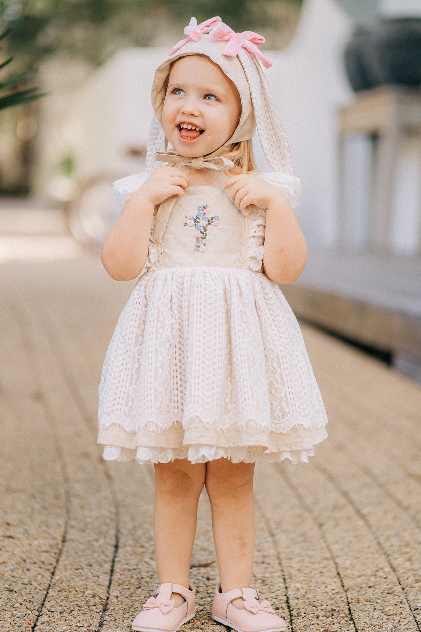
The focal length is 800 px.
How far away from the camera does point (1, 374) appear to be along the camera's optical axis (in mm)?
3739

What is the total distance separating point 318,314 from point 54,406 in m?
2.00

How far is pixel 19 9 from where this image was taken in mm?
2726

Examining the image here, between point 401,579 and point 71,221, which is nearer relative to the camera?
point 401,579

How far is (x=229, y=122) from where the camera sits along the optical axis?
161 cm

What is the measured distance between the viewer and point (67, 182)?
16.2 m

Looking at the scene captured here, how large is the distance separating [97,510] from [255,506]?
44 cm

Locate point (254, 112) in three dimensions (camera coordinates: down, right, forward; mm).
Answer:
(-410, 88, 1619)

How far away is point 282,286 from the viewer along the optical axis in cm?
552

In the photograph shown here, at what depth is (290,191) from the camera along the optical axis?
1641mm

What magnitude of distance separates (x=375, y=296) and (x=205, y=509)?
200 centimetres

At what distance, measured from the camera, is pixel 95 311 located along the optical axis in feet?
18.0

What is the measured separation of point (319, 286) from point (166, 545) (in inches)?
123

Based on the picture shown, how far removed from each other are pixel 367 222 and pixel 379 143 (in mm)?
1389

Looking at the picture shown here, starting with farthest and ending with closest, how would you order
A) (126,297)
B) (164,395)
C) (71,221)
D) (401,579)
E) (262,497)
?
(71,221)
(126,297)
(262,497)
(401,579)
(164,395)

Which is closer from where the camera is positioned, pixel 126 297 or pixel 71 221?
pixel 126 297

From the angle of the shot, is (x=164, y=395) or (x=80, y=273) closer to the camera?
(x=164, y=395)

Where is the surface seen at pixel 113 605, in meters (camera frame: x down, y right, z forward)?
(0.60, -0.20, 1.67)

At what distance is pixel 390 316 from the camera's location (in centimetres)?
370

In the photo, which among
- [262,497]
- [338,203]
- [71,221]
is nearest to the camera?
[262,497]

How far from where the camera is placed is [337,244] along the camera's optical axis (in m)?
7.40

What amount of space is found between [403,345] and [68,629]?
2406mm

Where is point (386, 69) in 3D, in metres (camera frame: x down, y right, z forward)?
(-1.91, 1.36, 6.19)
